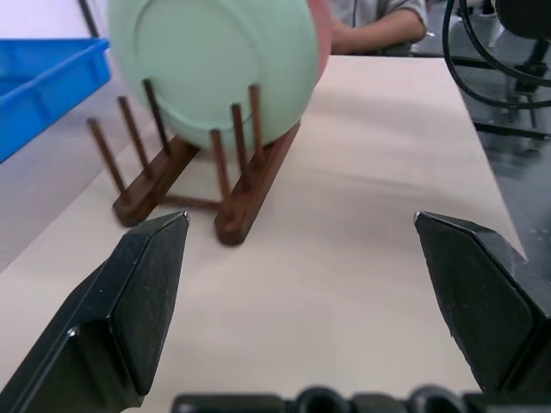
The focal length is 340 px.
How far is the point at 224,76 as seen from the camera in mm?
282

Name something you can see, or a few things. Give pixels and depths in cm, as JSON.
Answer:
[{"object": "seated person", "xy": [379, 18], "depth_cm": 95.9}]

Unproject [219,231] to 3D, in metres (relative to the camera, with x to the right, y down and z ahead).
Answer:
(-0.044, 0.019, 0.271)

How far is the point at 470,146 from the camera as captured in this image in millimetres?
360

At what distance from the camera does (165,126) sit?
13.43 inches

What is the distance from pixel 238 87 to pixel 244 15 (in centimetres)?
5.6

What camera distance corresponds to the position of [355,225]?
0.283 m

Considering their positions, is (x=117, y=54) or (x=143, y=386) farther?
(x=117, y=54)

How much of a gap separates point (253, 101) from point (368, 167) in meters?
0.136

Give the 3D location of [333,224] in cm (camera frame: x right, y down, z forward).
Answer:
(4.9, 1.3, 28.5)

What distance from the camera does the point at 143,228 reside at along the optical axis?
8.3cm

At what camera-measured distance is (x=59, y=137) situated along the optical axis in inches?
16.76

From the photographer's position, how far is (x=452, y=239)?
0.083m

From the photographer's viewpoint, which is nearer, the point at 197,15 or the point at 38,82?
the point at 197,15

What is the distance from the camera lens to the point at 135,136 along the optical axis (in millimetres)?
301

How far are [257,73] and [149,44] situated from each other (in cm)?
9.6

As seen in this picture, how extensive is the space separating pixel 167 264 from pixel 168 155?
0.940ft

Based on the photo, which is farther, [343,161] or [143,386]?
[343,161]
